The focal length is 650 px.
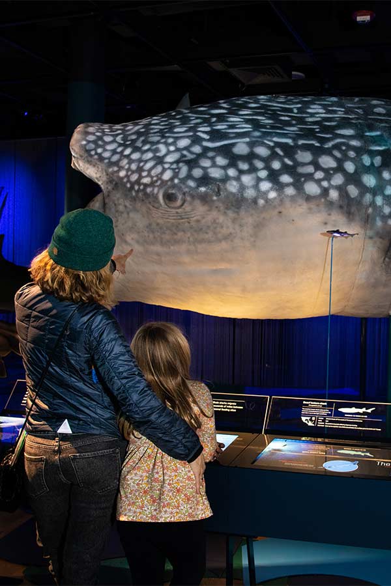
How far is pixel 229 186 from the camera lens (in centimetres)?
202

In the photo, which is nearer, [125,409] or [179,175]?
[125,409]

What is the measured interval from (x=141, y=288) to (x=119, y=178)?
39 centimetres

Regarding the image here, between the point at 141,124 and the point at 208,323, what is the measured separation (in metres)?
3.18

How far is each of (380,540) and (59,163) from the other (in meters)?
4.47

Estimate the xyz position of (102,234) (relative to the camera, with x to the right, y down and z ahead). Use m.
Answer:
(-0.21, -0.13, 1.50)

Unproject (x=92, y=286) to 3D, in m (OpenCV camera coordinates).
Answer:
(-0.24, -0.02, 1.51)

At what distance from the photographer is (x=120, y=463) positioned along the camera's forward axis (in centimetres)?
152

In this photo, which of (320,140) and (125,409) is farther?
(320,140)

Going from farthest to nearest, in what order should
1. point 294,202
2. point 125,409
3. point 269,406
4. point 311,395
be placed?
point 311,395 > point 269,406 > point 294,202 > point 125,409

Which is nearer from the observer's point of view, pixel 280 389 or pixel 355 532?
pixel 355 532

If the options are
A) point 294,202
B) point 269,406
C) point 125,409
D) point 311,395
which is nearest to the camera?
point 125,409

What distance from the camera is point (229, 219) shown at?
2.03m

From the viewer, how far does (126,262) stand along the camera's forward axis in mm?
2182

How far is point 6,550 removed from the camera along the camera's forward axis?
273 cm

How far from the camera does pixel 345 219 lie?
2.01 m

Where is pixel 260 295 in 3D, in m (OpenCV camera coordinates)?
(0.22, 0.01, 2.21)

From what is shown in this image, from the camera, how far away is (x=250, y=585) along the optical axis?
2184 millimetres

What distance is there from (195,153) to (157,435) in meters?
0.99

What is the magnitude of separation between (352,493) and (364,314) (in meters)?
0.67

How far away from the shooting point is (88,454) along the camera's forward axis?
146 centimetres

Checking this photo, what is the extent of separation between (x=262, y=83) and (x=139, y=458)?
3.33 m

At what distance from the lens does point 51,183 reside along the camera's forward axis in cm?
568
